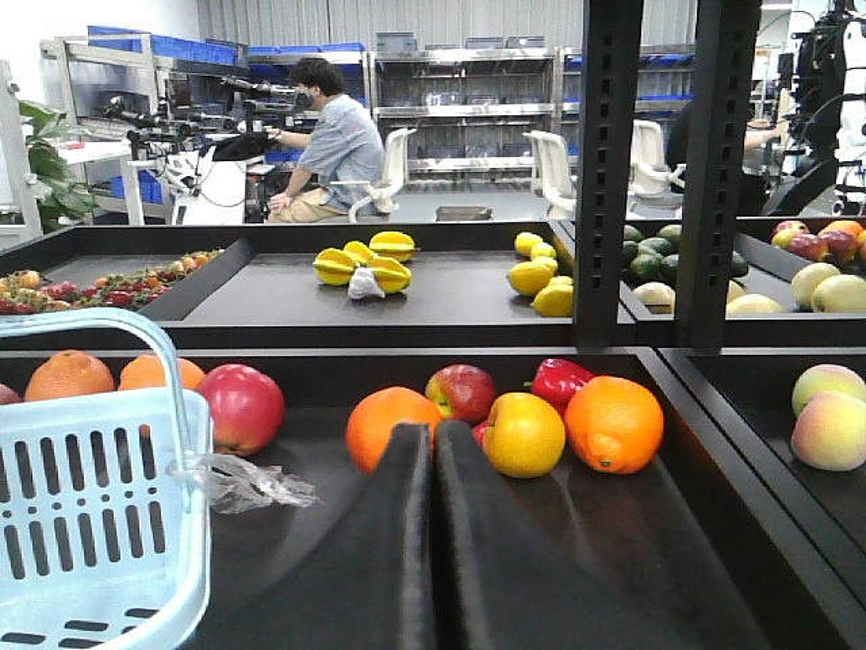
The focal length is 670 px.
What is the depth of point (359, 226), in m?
1.585
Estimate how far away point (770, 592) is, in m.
0.468
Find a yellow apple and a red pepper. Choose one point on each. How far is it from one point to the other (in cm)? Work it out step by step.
Yellow apple: pixel (527, 434), depth ≈ 63.5 cm
Red pepper: pixel (562, 383), depth ≈ 74.4 cm
Gap in the image plane ≈ 6.4 cm
Depth gap = 74.4 − 63.5 = 10.9 cm
Straight-line distance = √(gap in the image plane² + depth gap²) = √(6.4² + 10.9²) = 12.6 cm
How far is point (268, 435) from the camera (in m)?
0.707
